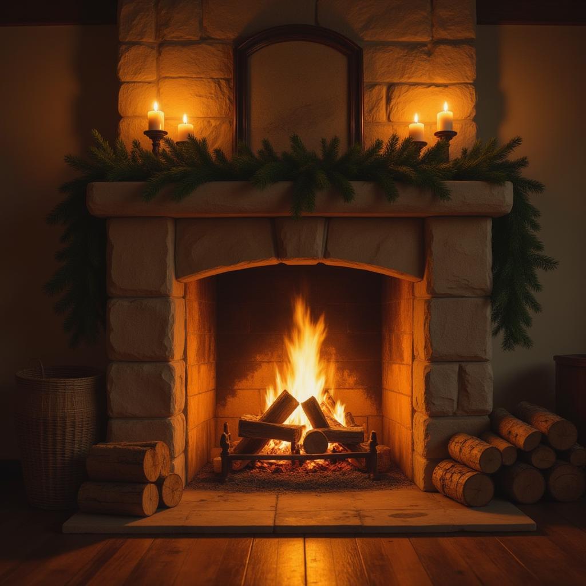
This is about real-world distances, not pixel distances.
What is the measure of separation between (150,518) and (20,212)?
1.85m

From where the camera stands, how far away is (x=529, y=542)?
7.73 ft

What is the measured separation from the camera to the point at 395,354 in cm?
341

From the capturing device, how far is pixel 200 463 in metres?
3.35

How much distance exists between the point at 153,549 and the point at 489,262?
71.2 inches

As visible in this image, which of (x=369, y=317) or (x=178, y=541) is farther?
(x=369, y=317)

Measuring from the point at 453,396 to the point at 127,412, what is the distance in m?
1.42

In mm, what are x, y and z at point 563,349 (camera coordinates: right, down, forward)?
(1457, 303, 3564)

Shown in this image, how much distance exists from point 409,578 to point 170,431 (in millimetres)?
1236

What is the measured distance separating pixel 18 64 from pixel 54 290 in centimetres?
142

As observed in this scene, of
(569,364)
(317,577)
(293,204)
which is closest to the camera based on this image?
(317,577)

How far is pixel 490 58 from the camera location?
11.7 ft

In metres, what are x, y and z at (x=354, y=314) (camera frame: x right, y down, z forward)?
(0.34, 0.12, 3.70)

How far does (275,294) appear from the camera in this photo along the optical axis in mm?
3680

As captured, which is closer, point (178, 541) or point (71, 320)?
point (178, 541)

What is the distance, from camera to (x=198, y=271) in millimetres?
2910

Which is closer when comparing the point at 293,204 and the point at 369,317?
the point at 293,204

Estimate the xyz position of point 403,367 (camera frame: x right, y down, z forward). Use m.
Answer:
(0.54, 0.36, 3.25)

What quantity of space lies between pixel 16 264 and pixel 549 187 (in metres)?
2.87

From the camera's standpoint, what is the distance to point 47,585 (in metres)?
2.01

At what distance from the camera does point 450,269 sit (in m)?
2.90

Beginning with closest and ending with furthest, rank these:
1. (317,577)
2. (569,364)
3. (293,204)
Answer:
1. (317,577)
2. (293,204)
3. (569,364)

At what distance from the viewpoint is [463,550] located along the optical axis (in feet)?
7.50
